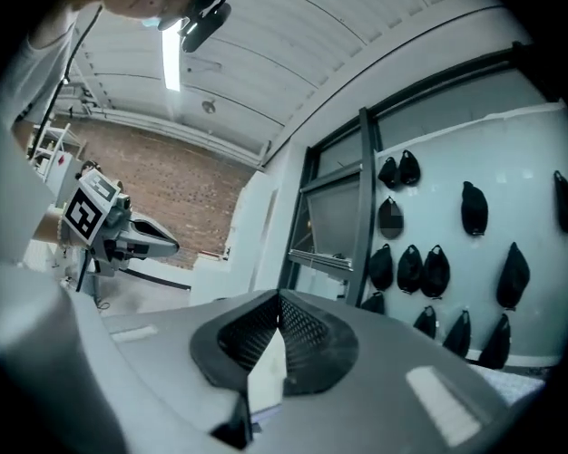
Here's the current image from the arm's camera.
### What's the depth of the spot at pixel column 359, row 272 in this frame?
The spot at pixel column 359, row 272 lies at roughly 0.76 meters from the camera.

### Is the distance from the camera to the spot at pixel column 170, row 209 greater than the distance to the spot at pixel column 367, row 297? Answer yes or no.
yes

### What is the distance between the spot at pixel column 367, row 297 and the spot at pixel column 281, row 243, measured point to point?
Straight-line distance, the spot at pixel column 367, row 297 to the spot at pixel column 281, row 243: 1.01 meters.

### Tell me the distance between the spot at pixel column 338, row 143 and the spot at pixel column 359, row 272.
Between the spot at pixel column 338, row 143 and the spot at pixel column 359, row 272, the distance is 1.52 meters.

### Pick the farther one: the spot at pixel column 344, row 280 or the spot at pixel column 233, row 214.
Measured from the camera, the farther of the spot at pixel column 344, row 280 and the spot at pixel column 233, row 214 is the spot at pixel column 233, row 214.

